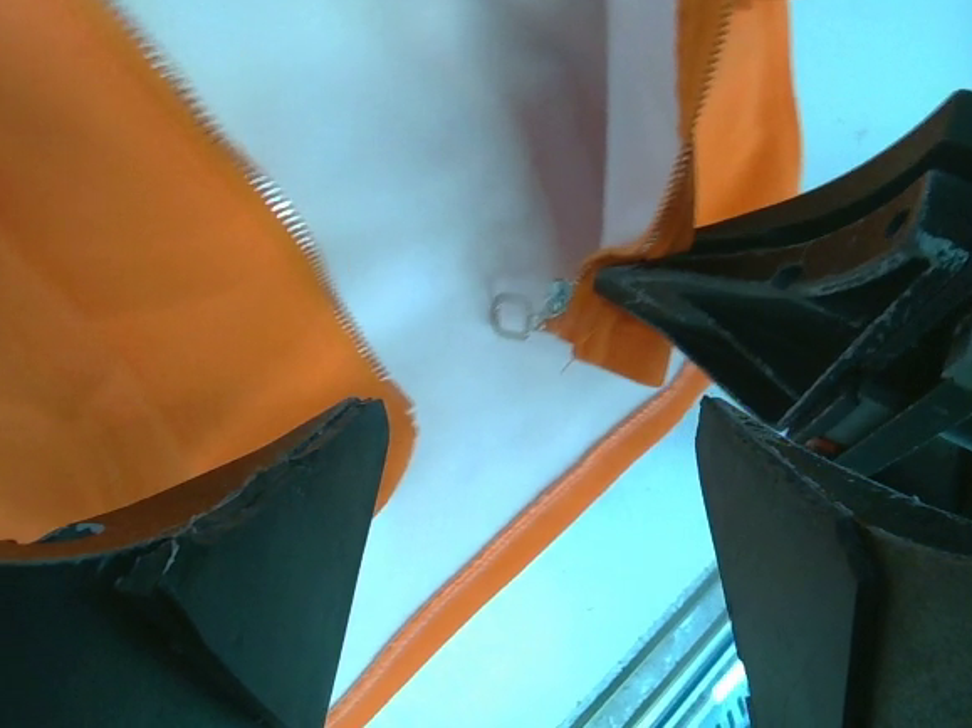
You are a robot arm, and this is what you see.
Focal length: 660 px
For the fingertips to be even with the slider at (527, 311), the arm must advance 10 cm.
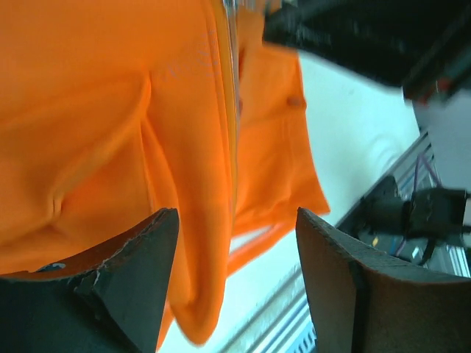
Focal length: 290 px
For the fingertips to be even with the jacket at (199, 243), the arm must advance 1 cm.
